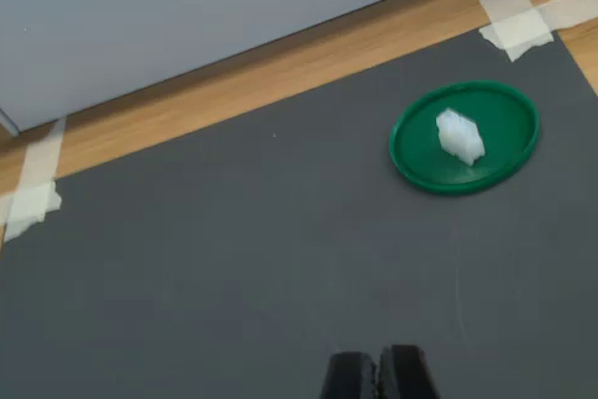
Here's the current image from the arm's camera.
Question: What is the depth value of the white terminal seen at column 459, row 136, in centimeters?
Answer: 43.0 centimeters

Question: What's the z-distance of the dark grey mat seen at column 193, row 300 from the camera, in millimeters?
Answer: 434 millimeters

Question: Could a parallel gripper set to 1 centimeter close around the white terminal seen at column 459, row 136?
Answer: no

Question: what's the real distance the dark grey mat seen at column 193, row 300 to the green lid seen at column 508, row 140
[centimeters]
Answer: 20.4 centimeters

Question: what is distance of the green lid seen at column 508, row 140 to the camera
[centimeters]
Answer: 43.5 centimeters

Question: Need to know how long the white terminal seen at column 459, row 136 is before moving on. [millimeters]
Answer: 34 millimeters

